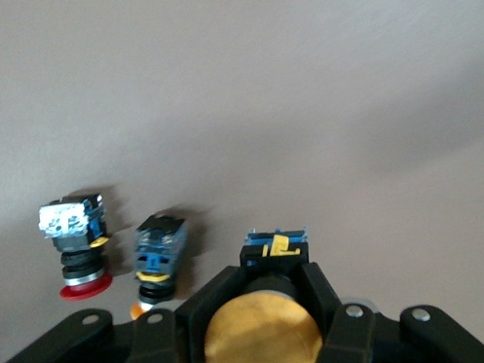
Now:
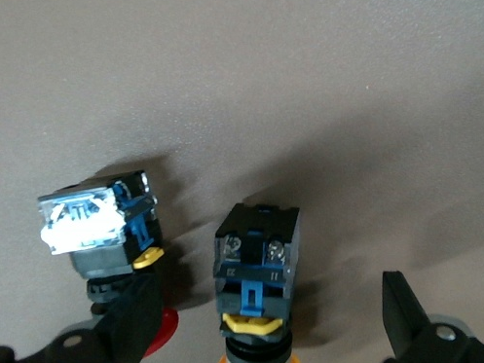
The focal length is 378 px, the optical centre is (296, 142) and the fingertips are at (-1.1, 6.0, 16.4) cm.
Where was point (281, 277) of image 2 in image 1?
[168, 253]
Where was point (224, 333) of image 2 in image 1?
[137, 281]
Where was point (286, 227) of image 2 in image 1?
[174, 228]
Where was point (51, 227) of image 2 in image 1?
[44, 223]
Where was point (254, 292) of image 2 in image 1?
[154, 260]
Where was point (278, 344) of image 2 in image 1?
[167, 289]
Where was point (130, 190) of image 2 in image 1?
[92, 204]
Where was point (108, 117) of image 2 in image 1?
[81, 162]
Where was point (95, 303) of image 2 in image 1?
[66, 266]
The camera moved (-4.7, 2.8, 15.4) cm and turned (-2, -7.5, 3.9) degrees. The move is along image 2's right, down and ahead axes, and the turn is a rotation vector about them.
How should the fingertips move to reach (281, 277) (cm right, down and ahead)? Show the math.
Same point in image 1: (168, 253)
Lens distortion: small
Without the rotation = (168, 253) rotated by (2, 7.5, -3.9) degrees = (229, 242)
Disparity in x = 229 - 281 = -52 px
Pixels from centre = 229 - 296 = -67 px
Depth = (focal length × move right - pixels from centre × move ahead) / disparity = (378 × (-4.7) - (-67) × 15.4) / (-52) = (-1776.6 - (-1031.8)) / (-52) = -744.8 / (-52) = 14.3 cm
Right of the camera = (x - centre x) × depth / focal length = (281 - 296) × 14.3 / 378 = -0.6 cm
Down from the camera = (y - centre y) × depth / focal length = (277 - 142) × 14.3 / 378 = 5.1 cm
From the fingertips = (right, down, depth) - fingertips = (-0.6, 5.1, 14.3) - (-1.1, 6.0, 16.4) = (0.5, -0.9, -2.1) cm
If I closed now, would that point be between the fingertips? maybe
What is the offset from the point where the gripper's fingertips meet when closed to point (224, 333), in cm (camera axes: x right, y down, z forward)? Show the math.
Same point in image 1: (137, 281)
Lens distortion: small
Without the rotation = (137, 281) rotated by (2, 7.5, -3.9) degrees = (203, 269)
Disparity in y = 269 - 333 = -64 px
Pixels from centre = 269 - 142 = 127 px
Depth = (focal length × move down - pixels from centre × move ahead) / disparity = (378 × 2.8 - 127 × 15.4) / (-64) = (1058.4 - 1955.8) / (-64) = -897.4 / (-64) = 14.0 cm
Right of the camera = (x - centre x) × depth / focal length = (224 - 296) × 14.0 / 378 = -2.7 cm
Down from the camera = (y - centre y) × depth / focal length = (333 - 142) × 14.0 / 378 = 7.1 cm
From the fingertips = (right, down, depth) - fingertips = (-2.7, 7.1, 14.0) - (-1.1, 6.0, 16.4) = (-1.6, 1.1, -2.4) cm
If I closed now, would that point be between the fingertips? yes
